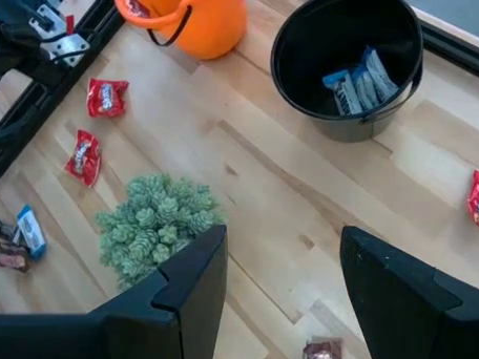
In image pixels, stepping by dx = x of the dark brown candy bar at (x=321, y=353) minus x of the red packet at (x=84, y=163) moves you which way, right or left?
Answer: Right.
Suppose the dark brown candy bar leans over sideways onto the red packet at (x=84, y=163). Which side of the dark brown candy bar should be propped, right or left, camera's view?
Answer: Left.
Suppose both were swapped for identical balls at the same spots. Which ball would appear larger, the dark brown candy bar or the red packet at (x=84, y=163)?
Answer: The dark brown candy bar.
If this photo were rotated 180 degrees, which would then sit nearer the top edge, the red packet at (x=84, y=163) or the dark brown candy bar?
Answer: The dark brown candy bar.
